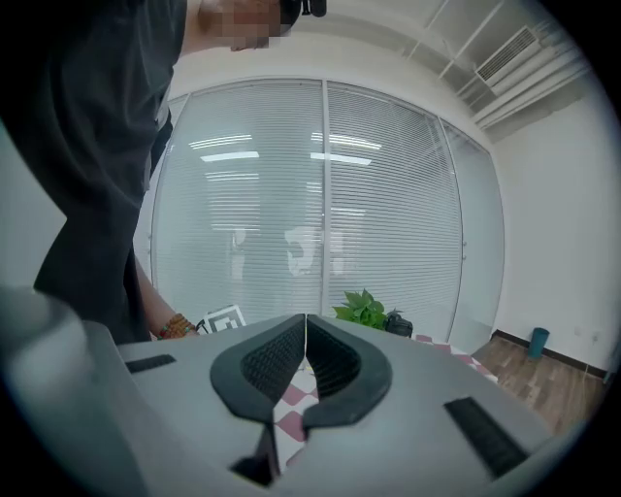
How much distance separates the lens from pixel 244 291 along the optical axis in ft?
2.337

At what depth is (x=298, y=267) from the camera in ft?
2.423

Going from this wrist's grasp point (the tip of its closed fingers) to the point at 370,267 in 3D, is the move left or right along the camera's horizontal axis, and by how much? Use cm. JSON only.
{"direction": "right", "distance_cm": 33.8}

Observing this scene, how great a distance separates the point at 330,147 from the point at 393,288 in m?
0.911

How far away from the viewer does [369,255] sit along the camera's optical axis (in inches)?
30.49

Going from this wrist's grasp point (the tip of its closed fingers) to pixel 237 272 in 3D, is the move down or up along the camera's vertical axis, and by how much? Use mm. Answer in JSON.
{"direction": "down", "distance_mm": 80}

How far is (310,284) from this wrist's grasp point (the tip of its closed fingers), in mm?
653

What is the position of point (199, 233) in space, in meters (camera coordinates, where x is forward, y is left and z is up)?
(0.698, 0.612, 0.073)

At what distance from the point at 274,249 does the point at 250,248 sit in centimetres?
12.1

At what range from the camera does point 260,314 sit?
717 mm

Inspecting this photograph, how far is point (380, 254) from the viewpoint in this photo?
780 mm

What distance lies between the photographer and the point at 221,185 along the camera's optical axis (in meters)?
0.709

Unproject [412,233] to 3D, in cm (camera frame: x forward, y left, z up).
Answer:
(79.6, -63.1, 8.1)

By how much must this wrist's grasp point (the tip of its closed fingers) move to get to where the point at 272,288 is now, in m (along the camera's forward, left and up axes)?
(0.619, 0.188, -0.164)

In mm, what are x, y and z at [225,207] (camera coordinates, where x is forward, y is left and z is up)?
(711, 453, 211)

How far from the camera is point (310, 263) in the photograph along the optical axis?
29.29 inches

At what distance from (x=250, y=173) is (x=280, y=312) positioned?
76.4 cm

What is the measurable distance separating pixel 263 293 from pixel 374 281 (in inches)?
23.81

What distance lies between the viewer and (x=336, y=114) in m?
0.766

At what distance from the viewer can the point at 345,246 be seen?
2.506 feet

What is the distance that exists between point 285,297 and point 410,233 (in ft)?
2.690

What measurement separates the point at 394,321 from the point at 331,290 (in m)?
0.376
